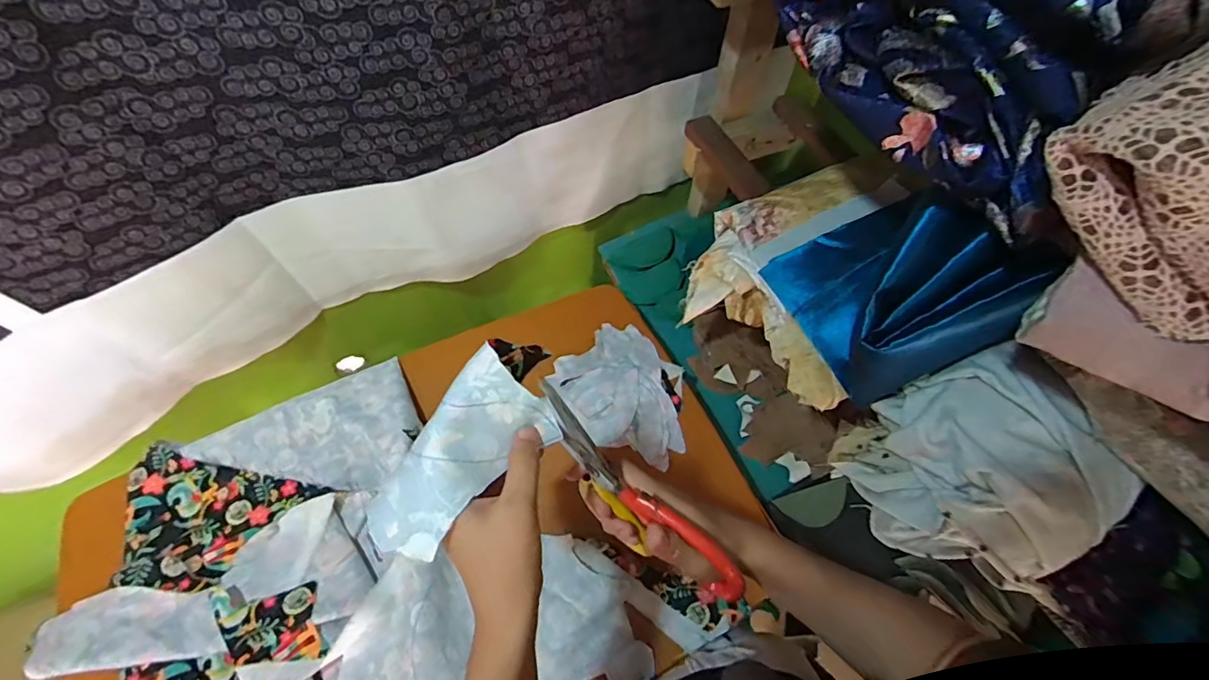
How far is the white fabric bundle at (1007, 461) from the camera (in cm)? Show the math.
Edge pixels: (907, 385), (1057, 570)
Physical size ≈ 22.5 cm
Apparent size = √((1057 - 907)² + (570 - 385)²) = 238 px
Focal length ≈ 520 px
Depth = focal length · physical size / apparent size = 520 · 22.5 / 238 = 49.2 cm
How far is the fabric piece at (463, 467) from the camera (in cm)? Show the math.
Edge pixels: (378, 553), (541, 399)
Physical size ≈ 13.2 cm
Apparent size = √((541 - 378)² + (553 - 399)²) = 224 px
Depth = focal length · physical size / apparent size = 520 · 13.2 / 224 = 30.6 cm
